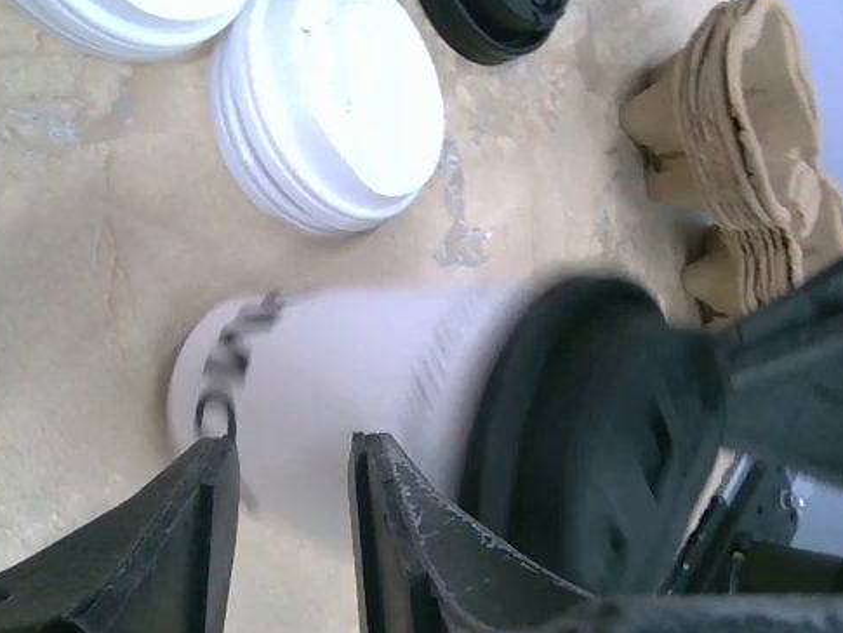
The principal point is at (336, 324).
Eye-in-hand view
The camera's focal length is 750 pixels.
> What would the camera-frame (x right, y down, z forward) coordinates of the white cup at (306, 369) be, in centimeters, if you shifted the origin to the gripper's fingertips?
0.1, -1.5, 2.1
